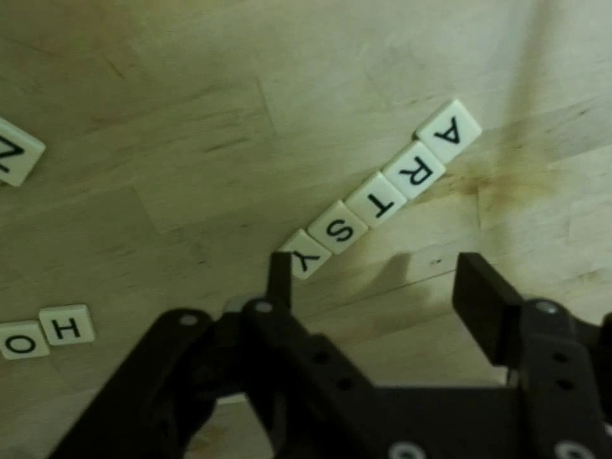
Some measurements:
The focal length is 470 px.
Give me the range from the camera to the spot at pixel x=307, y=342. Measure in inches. 3.9
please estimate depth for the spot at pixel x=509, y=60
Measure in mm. 169
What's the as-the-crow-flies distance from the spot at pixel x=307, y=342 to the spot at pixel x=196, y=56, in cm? 10.0
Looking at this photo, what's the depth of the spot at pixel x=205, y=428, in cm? 24.9
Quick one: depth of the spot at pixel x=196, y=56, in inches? 5.8
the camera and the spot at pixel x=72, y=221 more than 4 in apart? yes
